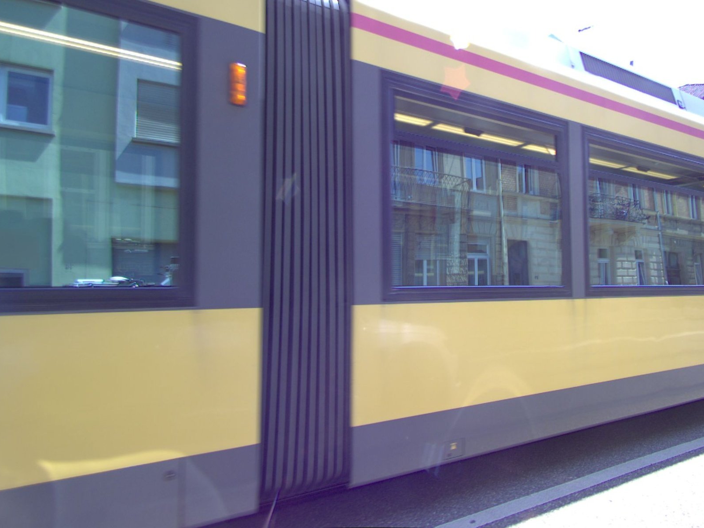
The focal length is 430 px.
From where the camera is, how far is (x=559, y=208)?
607cm

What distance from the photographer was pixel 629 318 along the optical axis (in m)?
3.50

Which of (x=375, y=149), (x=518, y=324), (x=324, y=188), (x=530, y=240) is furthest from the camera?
(x=530, y=240)

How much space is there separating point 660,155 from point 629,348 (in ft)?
5.83

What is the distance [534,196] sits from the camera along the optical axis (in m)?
6.44

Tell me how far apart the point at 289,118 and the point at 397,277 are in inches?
40.5

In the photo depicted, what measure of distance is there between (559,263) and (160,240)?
292 cm

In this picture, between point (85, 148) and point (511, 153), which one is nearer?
point (85, 148)

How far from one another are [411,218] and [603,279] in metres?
1.86

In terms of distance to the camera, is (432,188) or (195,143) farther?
(195,143)

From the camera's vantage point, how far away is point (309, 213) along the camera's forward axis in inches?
89.4

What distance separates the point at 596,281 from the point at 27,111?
4.69m

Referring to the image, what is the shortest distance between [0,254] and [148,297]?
8.18 ft

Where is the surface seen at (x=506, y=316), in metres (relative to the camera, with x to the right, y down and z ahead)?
(1.05, 0.34, 2.88)

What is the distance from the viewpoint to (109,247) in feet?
6.58

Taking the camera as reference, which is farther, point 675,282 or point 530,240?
point 530,240

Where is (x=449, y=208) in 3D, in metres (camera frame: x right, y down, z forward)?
(0.61, -0.33, 2.64)

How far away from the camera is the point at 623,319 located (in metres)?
3.45

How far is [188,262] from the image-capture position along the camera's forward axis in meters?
2.08

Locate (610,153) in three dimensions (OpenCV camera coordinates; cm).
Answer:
(215, -88, 348)

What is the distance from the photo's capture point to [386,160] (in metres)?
2.57

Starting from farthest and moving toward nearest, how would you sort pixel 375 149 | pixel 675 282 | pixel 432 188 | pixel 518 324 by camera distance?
pixel 675 282 → pixel 518 324 → pixel 432 188 → pixel 375 149

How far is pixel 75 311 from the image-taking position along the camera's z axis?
398 centimetres
